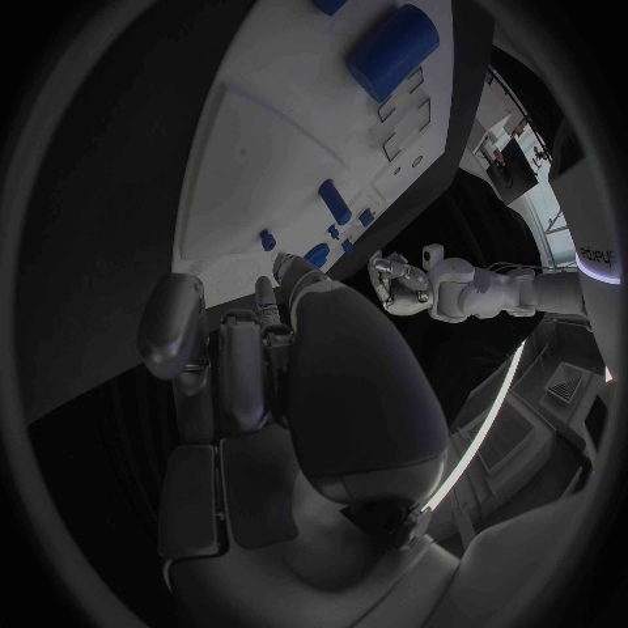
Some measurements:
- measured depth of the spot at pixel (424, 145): 7 in.
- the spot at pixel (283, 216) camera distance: 6 in.
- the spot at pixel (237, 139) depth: 3 in.
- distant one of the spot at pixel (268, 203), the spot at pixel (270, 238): The spot at pixel (270, 238).
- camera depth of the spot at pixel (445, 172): 14 in.
